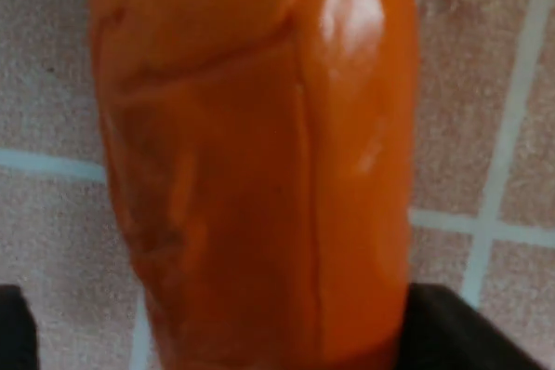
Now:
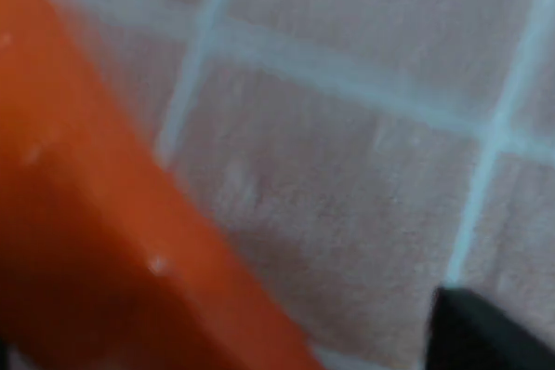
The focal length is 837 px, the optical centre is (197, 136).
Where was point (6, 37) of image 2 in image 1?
moved
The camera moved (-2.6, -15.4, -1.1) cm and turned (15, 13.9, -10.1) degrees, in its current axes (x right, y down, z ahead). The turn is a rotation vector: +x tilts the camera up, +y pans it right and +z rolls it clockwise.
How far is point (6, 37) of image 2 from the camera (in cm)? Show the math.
Match in image 1: it moved, so can't triangulate
Depth ≈ 10.7 cm
